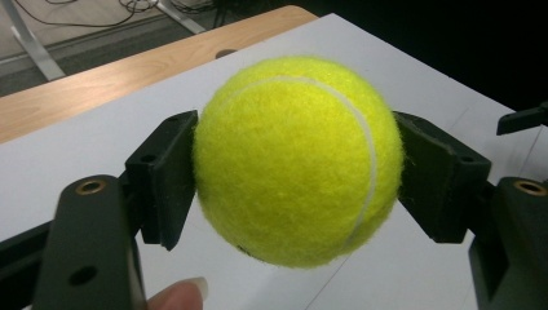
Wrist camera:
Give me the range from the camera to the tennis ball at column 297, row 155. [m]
0.074
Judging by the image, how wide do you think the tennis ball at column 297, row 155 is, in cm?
6.5
